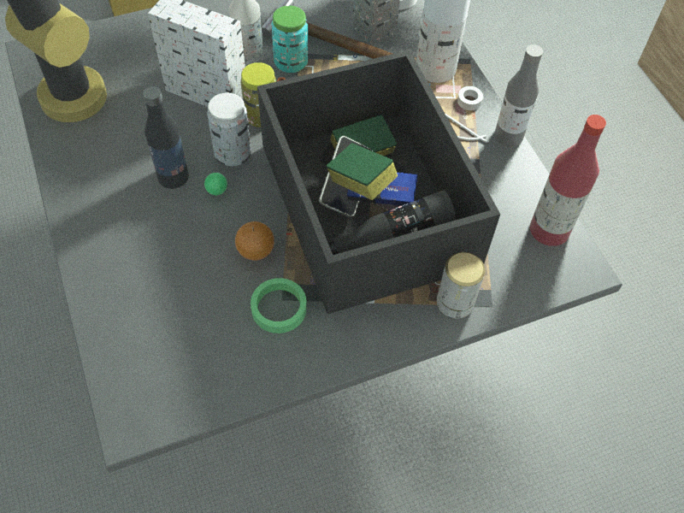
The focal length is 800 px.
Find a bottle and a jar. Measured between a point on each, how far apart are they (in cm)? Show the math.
Bottle: at (519, 100), depth ≈ 150.0 cm
Jar: at (290, 38), depth ≈ 161.8 cm
Difference in the image plane ≈ 46.3 cm
Depth difference = 161.8 − 150.0 = 11.8 cm
Distance = √(difference in the image plane² + depth difference²) = √(46.3² + 11.8²) = 47.8 cm
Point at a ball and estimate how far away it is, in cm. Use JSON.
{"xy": [215, 184], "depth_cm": 149.7}
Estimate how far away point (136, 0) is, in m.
2.734
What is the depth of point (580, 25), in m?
2.843
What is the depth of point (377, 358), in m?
1.356
